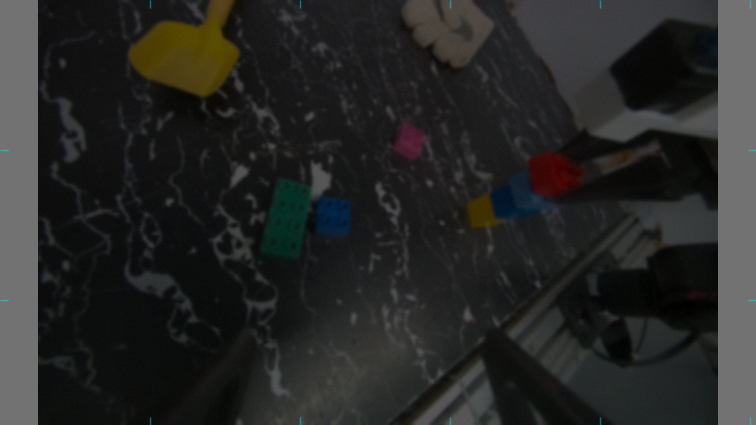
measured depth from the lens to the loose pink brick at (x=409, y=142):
11.3 inches.
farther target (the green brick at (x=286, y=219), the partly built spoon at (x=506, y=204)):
The partly built spoon.
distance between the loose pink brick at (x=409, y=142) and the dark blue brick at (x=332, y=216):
5.3 inches.
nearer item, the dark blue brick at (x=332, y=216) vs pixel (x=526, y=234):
The dark blue brick at (x=332, y=216).
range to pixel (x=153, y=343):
6.4 inches.
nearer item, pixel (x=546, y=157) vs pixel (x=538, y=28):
Pixel (x=546, y=157).
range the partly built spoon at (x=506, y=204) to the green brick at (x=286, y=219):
9.1 inches.
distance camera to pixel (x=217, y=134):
8.7 inches.
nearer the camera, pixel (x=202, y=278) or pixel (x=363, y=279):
Pixel (x=202, y=278).
